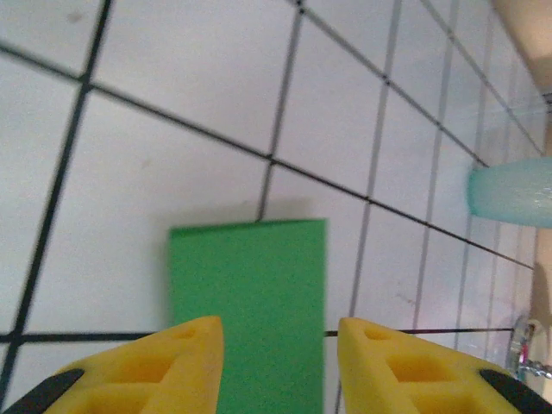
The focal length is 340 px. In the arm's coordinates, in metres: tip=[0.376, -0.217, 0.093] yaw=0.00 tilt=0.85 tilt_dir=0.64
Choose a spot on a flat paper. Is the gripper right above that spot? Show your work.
Flat paper: pixel (250, 285)
Spot straight below the gripper: (155, 283)
Offset right in the picture ≈ 0.042 m
Offset up in the picture ≈ -0.004 m
Picture right, in the arm's axes = (cos(yaw), sin(yaw)) = (cos(0.00), sin(0.00)) = (1.000, 0.000)
Picture up, in the arm's axes = (-sin(yaw), cos(yaw)) = (0.000, 1.000)
Move = offset right · picture right + offset up · picture up = 0.042 · (1.000, 0.000) + (-0.004) · (0.000, 1.000) = (0.042, -0.004) m
New position = tip + move = (0.376, -0.217) + (0.042, -0.004) = (0.418, -0.221) m
Distance to move = √(0.042² + (-0.004)²) = 0.042 m
Lined up (within 0.02 m)? 0.042 ≥ 0.02, so no
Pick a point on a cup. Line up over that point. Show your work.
Cup: pixel (513, 190)
Spot straight below the gripper: (155, 283)
Offset right in the picture ≈ 0.342 m
Offset up in the picture ≈ 0.054 m
Picture right, in the arm's axes = (cos(yaw), sin(yaw)) = (cos(0.00), sin(0.00)) = (1.000, 0.000)
Picture up, in the arm's axes = (-sin(yaw), cos(yaw)) = (0.000, 1.000)
Move = offset right · picture right + offset up · picture up = 0.342 · (1.000, 0.000) + 0.054 · (0.000, 1.000) = (0.342, 0.054) m
New position = tip + move = (0.376, -0.217) + (0.342, 0.054) = (0.718, -0.163) m
Distance to move = √(0.342² + 0.054²) = 0.346 m
Lined up before moving (within 0.02 m)? 0.346 ≥ 0.02, so no
